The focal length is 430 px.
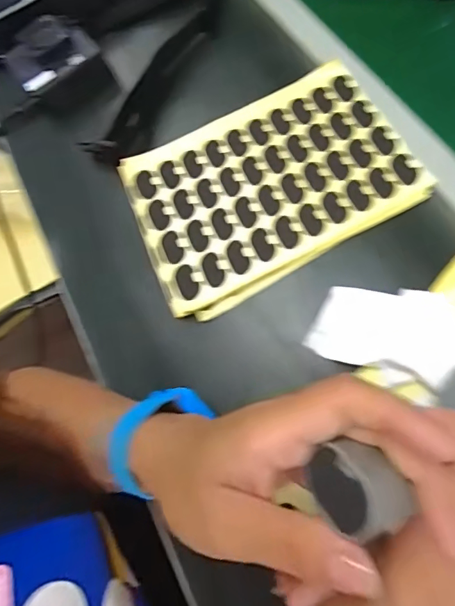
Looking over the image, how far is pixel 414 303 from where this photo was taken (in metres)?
0.307

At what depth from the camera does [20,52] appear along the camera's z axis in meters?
0.399

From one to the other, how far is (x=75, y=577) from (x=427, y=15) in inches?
22.66

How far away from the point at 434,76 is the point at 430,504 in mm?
552

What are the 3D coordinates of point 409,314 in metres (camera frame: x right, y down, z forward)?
(0.132, 0.004, 0.307)

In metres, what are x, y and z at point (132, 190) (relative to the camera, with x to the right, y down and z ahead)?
(-0.083, -0.105, 0.378)

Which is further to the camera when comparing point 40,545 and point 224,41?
point 224,41

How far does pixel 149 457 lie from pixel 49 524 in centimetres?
5.7

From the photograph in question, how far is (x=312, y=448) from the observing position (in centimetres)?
18.6

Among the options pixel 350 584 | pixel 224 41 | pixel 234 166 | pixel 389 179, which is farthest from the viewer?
pixel 224 41

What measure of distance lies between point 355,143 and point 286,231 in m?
0.100

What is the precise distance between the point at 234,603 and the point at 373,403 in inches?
12.11

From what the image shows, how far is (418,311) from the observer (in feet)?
0.999

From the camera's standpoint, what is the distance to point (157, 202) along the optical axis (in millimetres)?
368

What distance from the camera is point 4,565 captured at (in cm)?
23.1

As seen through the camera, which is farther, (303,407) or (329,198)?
(329,198)

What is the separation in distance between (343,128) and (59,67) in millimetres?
287

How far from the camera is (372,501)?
17.2cm

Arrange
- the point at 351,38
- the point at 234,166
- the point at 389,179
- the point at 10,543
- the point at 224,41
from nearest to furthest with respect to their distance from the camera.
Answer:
the point at 10,543 < the point at 389,179 < the point at 234,166 < the point at 224,41 < the point at 351,38

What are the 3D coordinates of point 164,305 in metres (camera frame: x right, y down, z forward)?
(-0.048, -0.006, 0.363)

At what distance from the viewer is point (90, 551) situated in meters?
0.266

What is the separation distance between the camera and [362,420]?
0.566 feet

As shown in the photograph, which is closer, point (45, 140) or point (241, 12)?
point (241, 12)
